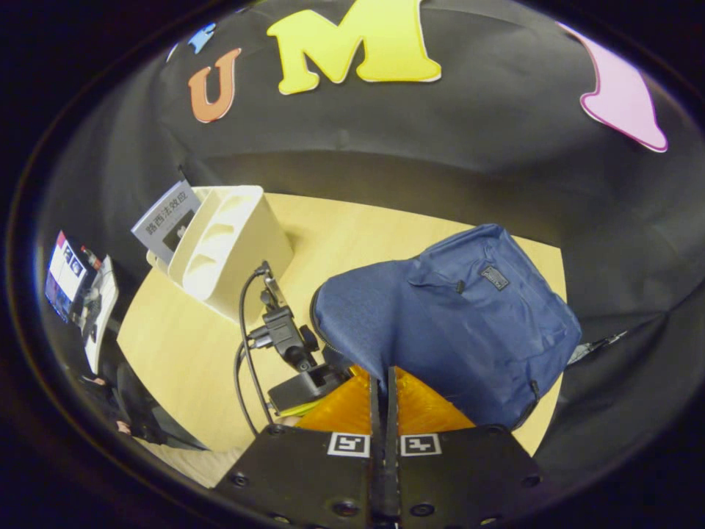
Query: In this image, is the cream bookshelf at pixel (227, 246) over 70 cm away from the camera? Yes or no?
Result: No.
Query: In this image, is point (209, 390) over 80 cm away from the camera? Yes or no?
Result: No.
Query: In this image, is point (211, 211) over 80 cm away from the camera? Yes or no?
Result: No.
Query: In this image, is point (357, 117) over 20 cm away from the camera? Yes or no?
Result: Yes.
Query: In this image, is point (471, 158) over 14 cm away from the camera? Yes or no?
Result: Yes.
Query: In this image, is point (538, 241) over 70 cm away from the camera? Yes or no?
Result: No.
